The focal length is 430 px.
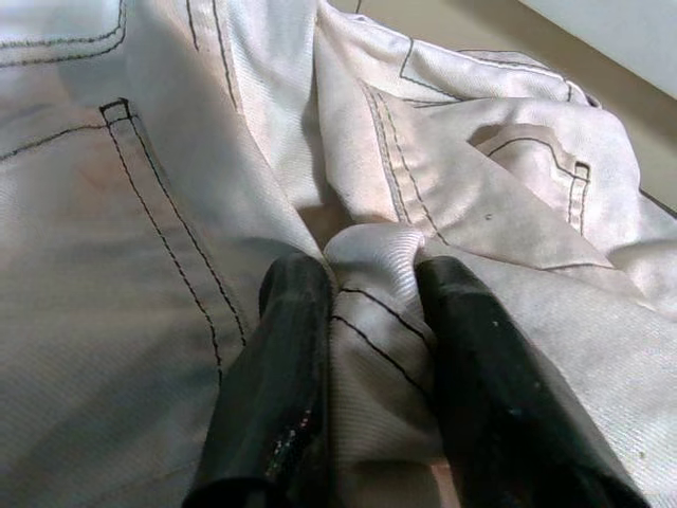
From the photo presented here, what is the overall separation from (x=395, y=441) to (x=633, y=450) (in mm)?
39

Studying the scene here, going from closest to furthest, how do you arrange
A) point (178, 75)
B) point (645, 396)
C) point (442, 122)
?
point (645, 396) < point (178, 75) < point (442, 122)

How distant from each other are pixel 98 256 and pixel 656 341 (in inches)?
4.65

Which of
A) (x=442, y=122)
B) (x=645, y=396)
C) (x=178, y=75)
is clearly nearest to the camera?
(x=645, y=396)

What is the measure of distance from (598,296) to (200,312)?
86 mm

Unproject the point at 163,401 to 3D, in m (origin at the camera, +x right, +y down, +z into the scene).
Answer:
(-0.031, 0.029, 0.078)

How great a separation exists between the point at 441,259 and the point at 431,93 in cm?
11.5

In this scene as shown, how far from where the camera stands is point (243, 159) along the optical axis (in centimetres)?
10.2

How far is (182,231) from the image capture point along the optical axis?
10.8 centimetres

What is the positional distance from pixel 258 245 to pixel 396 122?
2.69 inches

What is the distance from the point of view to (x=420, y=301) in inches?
3.15

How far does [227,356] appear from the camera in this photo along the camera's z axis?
86mm

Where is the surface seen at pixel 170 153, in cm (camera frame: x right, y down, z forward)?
(-4.3, -2.5, 11.7)

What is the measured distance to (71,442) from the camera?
0.234 ft

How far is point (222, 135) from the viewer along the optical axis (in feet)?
0.349

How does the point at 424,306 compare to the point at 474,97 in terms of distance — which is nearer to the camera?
the point at 424,306

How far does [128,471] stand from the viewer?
0.232ft

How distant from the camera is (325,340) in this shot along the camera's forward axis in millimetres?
69

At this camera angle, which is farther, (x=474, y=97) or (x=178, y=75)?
(x=474, y=97)

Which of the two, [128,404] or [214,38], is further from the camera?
[214,38]

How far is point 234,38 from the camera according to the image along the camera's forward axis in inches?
4.89

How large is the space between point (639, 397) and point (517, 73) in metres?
0.159

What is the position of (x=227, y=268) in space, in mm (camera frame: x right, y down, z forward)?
(-24, 5, 100)
